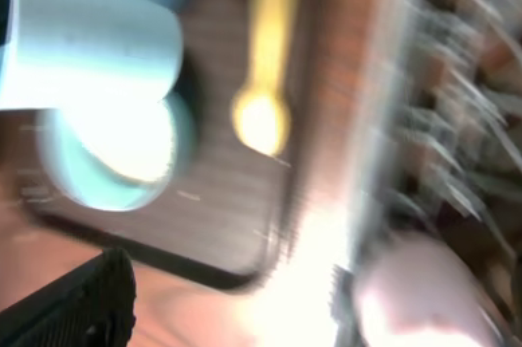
**Find the left/right offset of the spoon near (259, 107) relative to the tips of the gripper. Answer in centimeters. Return JSON. Use signs: + is right.**
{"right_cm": -4.6}

**How far does the hand need to go straight ahead to be even with the spoon near (259, 107) (centimeters)? Return JSON.**
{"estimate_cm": 25.5}

